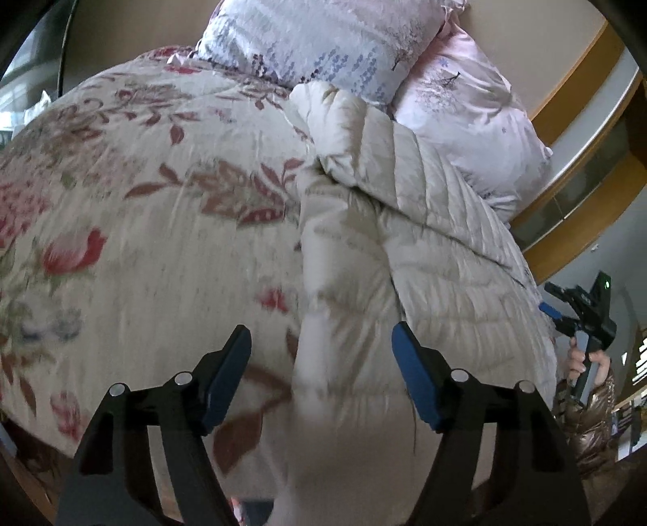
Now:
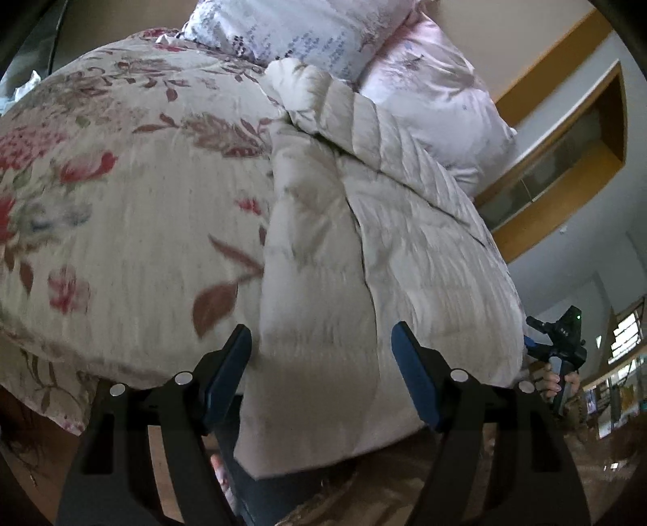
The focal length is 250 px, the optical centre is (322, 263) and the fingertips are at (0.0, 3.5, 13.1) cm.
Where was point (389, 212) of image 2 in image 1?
[437, 285]
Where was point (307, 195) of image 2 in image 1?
[347, 294]
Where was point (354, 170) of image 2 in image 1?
[398, 229]
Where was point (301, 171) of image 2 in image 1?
[337, 255]
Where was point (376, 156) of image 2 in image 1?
[422, 208]
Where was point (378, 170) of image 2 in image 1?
[424, 225]
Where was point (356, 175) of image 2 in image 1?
[400, 237]
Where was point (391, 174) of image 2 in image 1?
[437, 227]
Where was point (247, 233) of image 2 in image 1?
[271, 342]
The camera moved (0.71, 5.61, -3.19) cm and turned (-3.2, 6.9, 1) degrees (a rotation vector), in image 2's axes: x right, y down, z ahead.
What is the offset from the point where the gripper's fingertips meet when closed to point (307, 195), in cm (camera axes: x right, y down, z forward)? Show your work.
In image 1: (347, 294)
Lens distortion: small
Without the rotation = (347, 294) rotated by (3.2, -6.9, -1) degrees = (317, 280)
Parallax in y = 280 - 195 = 85 px
Pixels from centre = 280 - 263 = 17 px
Depth = (focal length × move down - pixels from centre × move ahead) / parallax = (250 × 5.61 - 17 × (-3.19)) / 85 = (1402.5 - (-54.23)) / 85 = 1456.73 / 85 = 17.1 cm
Right of the camera ≈ -1.0 cm
Down from the camera ≈ -4.8 cm
From the fingertips = (right, down, depth) - fingertips = (-1.0, -4.8, 17.1) - (0.0, 3.5, 13.1) = (-1.0, -8.3, 4.0) cm
Is that point where the fingertips would close? no
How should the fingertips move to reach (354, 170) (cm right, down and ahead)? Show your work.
In image 1: (398, 229)
Lens distortion: too large to triangulate
Depth by eye ≈ 25.8 cm
Right of the camera ≈ 3.5 cm
Down from the camera ≈ -10.1 cm
From the fingertips = (right, down, depth) - fingertips = (3.5, -10.1, 25.8) - (0.0, 3.5, 13.1) = (3.5, -13.6, 12.7) cm
Is that point where the fingertips would close? no
